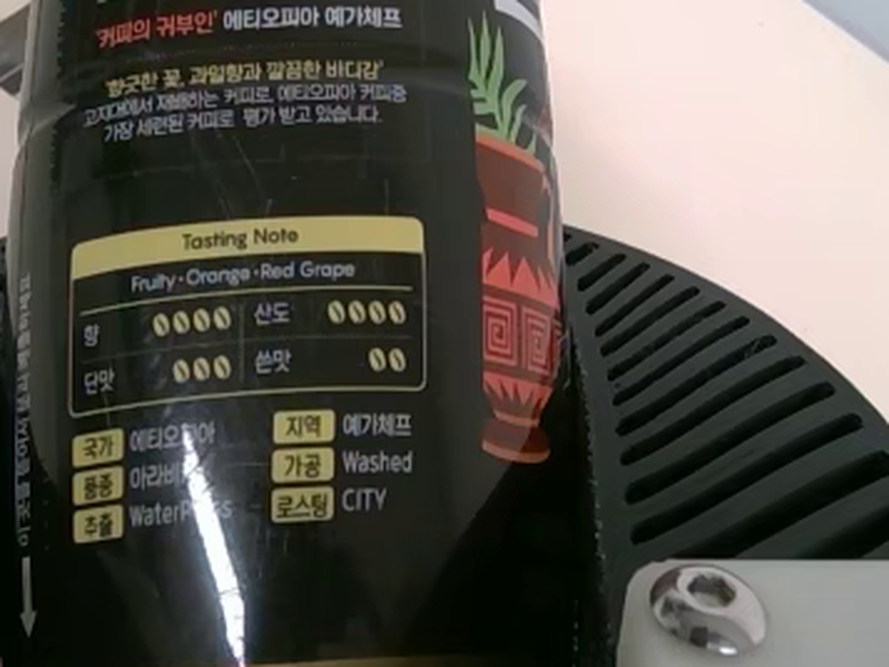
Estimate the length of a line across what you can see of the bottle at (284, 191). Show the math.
Actual span ≈ 5.5 cm
Edges: (13, 191), (556, 191)
Apparent span = 556 − 13 = 543 px
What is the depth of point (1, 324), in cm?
10.0
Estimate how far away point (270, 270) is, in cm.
8.6
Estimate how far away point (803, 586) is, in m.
0.063
